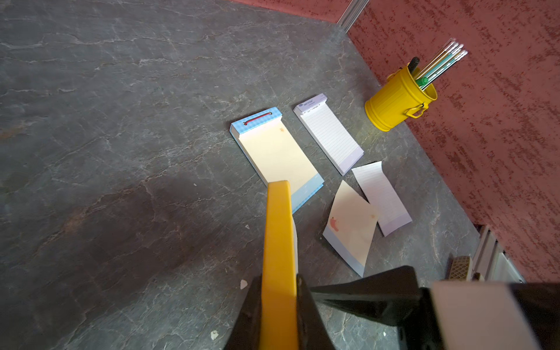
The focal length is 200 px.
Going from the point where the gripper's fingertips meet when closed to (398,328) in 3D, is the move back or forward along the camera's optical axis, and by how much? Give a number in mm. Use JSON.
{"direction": "forward", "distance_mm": 63}

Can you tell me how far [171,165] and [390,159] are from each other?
1.480 feet

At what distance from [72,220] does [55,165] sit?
0.180 feet

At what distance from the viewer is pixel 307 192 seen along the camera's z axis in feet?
0.990

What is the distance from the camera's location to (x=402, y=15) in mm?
576

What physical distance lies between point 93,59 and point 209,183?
203 millimetres

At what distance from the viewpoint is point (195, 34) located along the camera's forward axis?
0.339 metres

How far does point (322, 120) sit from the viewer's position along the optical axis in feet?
1.284

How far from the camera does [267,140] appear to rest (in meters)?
0.305

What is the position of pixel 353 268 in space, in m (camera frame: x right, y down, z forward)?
(0.111, 0.131, 0.291)

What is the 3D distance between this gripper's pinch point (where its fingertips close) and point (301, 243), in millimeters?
184

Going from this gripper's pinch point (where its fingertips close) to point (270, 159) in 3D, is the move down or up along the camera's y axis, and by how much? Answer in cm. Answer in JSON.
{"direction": "up", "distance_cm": 7.0}

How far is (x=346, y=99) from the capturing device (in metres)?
0.480

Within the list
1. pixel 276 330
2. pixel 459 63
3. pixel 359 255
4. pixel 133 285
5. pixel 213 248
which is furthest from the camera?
pixel 459 63

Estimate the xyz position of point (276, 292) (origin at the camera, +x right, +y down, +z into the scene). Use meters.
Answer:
(-0.001, 0.044, 0.078)

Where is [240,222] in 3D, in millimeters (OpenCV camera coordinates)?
(-47, 57, 245)

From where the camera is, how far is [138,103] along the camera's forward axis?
0.247 meters

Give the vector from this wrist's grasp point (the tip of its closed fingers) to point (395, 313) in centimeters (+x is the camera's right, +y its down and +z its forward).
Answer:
(8.8, 4.8, 5.1)

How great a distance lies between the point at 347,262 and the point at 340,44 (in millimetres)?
583

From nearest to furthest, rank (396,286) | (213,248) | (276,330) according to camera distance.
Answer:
(276,330) → (396,286) → (213,248)

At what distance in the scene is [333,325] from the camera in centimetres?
24.6

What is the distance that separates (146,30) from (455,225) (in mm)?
727

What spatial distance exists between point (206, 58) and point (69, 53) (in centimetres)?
16.6

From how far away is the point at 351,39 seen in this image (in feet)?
2.308

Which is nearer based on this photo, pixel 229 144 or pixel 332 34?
pixel 229 144

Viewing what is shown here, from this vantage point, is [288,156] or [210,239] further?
[288,156]

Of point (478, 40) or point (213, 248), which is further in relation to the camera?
point (478, 40)
